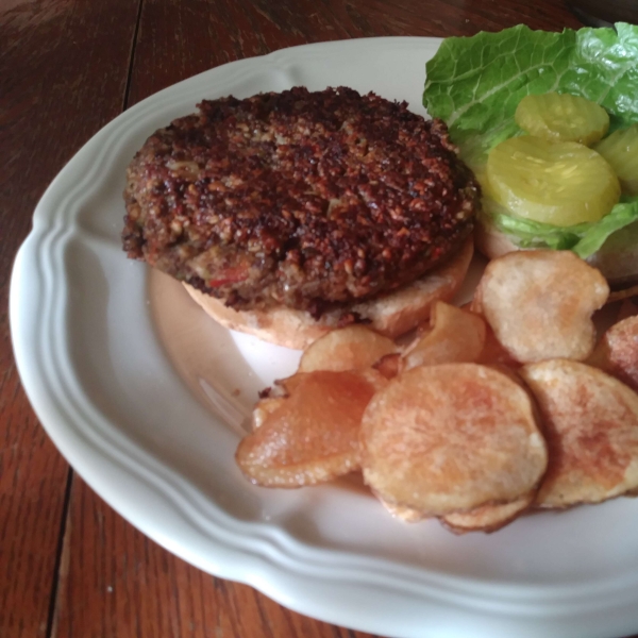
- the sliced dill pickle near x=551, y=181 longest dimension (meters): 0.042
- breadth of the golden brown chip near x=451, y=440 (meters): 0.042
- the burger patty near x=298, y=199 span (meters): 0.101
